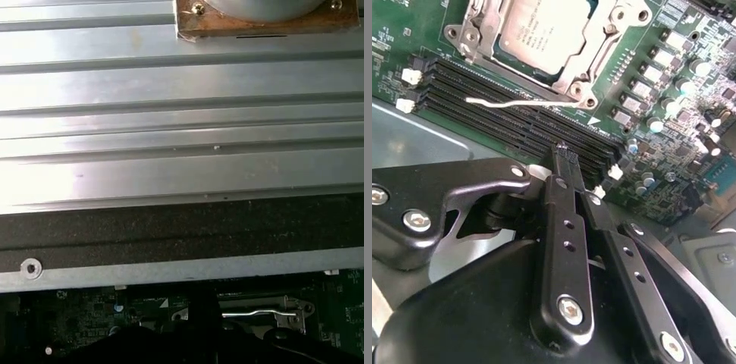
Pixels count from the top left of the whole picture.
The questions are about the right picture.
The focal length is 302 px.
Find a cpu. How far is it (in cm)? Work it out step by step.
Pixel: (541, 26)
Opposite edges: (504, 22), (583, 41)
Size in the image = √((583 − 504)² + (41 − 22)²) = 81 px
Real size ≈ 4.5 cm
Depth = focal length × real size ÷ size in the image = 302 × 4.5 ÷ 81 = 16.8 cm
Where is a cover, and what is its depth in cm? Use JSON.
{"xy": [597, 41], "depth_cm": 16.7}
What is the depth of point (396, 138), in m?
0.19
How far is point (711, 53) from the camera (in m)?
0.17
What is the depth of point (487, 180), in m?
0.10
